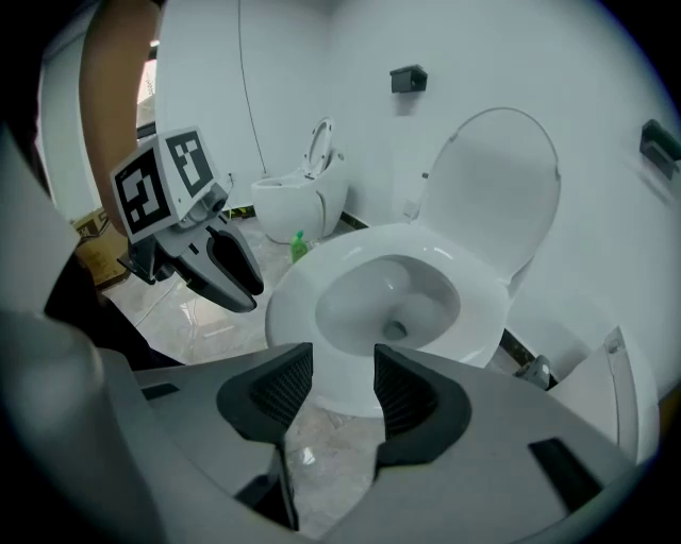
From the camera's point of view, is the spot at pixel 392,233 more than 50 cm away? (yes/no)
No
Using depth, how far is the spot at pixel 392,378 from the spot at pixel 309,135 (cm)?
About 186.5 cm
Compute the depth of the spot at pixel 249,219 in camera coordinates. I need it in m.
About 1.394 m
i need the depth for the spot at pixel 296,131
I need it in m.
About 1.226 m
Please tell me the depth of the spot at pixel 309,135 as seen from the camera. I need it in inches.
About 51.1 in
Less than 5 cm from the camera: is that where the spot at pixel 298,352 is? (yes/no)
No
